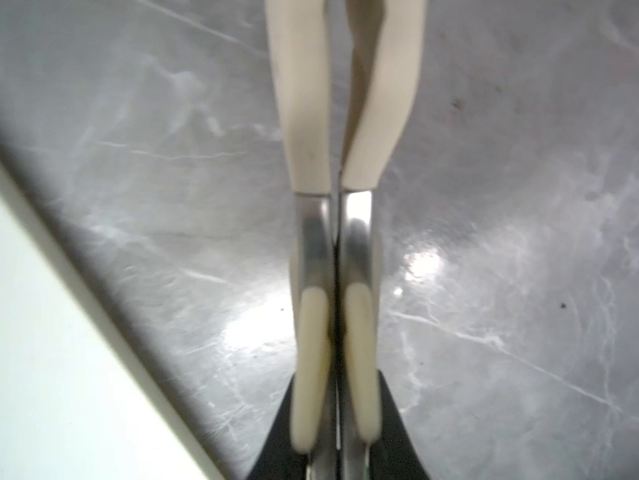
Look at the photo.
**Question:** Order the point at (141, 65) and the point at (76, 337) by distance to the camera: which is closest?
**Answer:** point at (141, 65)

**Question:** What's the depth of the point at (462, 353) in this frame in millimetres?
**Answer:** 134

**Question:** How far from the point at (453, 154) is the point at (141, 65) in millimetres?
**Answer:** 129

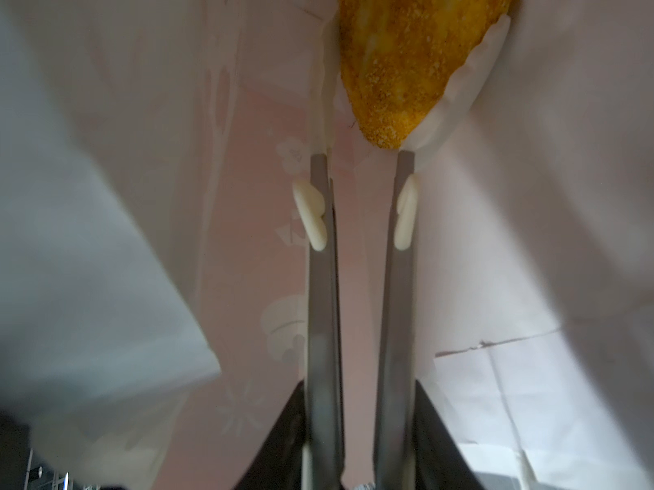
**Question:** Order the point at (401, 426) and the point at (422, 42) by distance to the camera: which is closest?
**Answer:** point at (401, 426)

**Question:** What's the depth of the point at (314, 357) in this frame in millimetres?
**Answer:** 82

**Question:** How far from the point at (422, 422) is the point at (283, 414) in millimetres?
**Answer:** 38

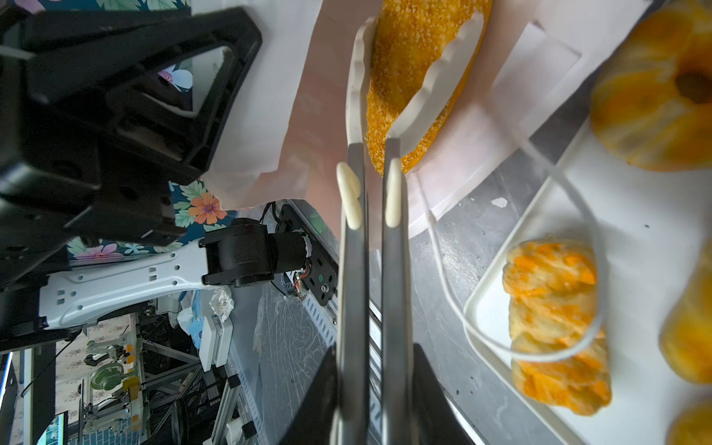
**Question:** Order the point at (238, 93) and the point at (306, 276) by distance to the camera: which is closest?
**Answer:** point at (238, 93)

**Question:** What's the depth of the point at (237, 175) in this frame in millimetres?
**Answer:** 158

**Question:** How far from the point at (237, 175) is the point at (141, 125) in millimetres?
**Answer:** 51

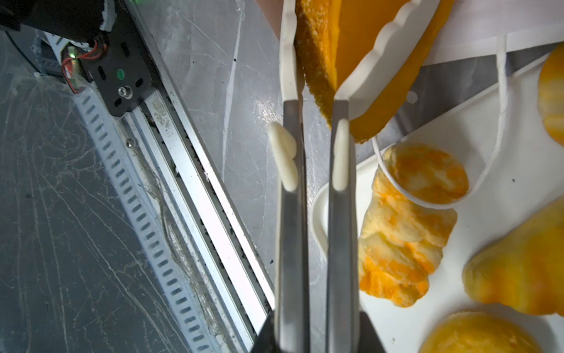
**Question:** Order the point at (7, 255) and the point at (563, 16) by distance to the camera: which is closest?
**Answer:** point at (563, 16)

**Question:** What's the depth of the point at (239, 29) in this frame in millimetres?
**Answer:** 253

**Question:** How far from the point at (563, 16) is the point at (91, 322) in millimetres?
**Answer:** 536

